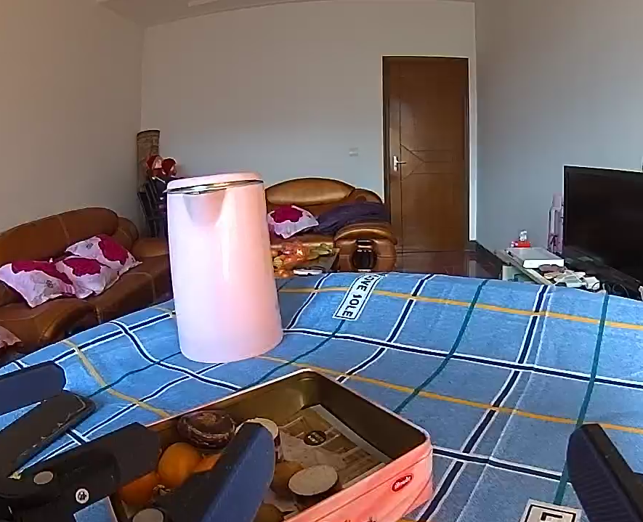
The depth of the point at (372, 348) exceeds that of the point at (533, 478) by 0.247 m.
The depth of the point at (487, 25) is 3.670 m.
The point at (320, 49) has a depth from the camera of 4.230 m.
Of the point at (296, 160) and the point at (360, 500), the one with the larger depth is the point at (296, 160).
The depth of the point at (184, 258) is 0.510 m.
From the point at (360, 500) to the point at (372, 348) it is 0.287 m.
